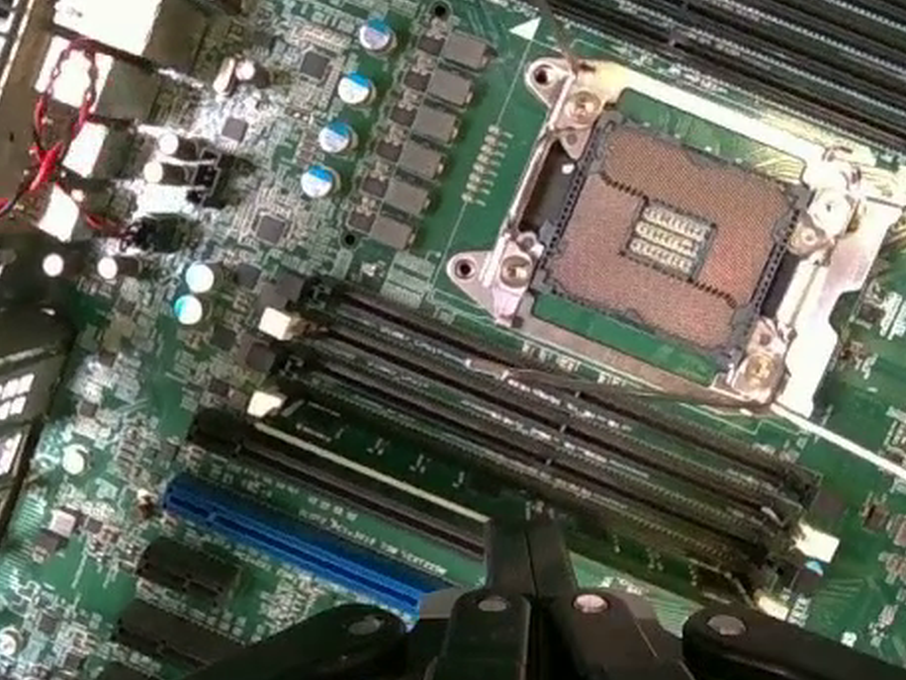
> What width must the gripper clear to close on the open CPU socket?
3.4 inches
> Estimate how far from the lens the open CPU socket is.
8.2 inches
